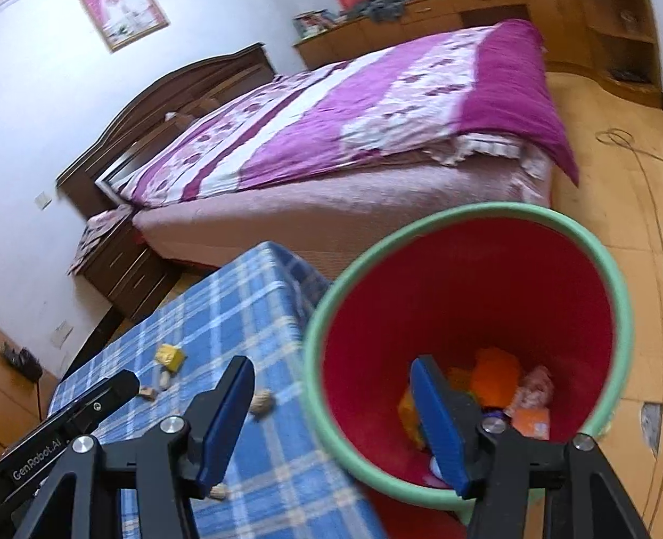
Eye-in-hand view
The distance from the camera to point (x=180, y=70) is 193 centimetres.
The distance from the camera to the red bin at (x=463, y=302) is 34 centimetres.
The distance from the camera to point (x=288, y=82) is 222 centimetres.
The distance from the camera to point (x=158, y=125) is 190 centimetres.
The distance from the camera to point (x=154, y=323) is 46 centimetres.
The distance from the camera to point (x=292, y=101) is 159 centimetres.
